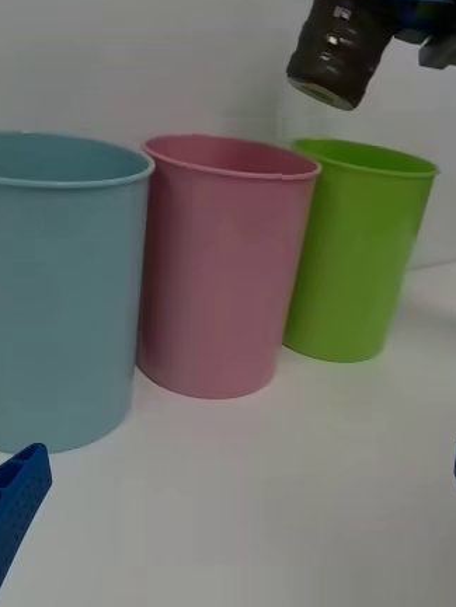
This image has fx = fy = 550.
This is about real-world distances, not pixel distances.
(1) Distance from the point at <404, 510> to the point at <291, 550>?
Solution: 9.6 centimeters.
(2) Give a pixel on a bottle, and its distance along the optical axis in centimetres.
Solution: <351, 18>, 36.0 centimeters
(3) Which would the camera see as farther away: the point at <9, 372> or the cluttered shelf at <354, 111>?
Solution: This image doesn't seem to have a cluttered shelf in it.
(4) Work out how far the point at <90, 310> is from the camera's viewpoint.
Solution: 39.3 centimeters.
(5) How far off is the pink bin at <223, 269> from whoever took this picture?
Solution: 45.5 centimeters.
